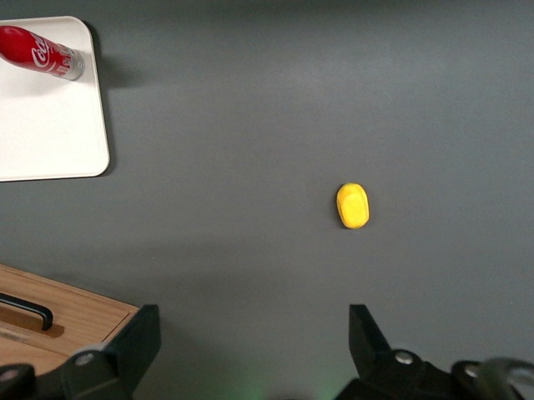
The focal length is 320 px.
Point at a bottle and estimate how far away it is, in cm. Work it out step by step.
Pixel: (39, 52)
Opposite edges: (32, 70), (46, 38)
Size in the image = sqrt((46 - 32)^2 + (70 - 38)^2) = 35 px
Physical size: about 5.1 cm
Distance from the camera = focal length * physical size / size in the image = 320 * 5.1 / 35 = 46.6 cm
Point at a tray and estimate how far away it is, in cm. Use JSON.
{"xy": [50, 125], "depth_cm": 56.9}
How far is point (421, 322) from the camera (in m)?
0.625
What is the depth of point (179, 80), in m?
0.551
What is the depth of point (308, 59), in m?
0.541
